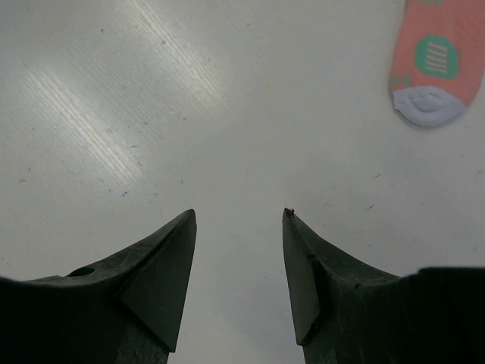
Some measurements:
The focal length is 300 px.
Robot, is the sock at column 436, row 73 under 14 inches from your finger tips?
Yes
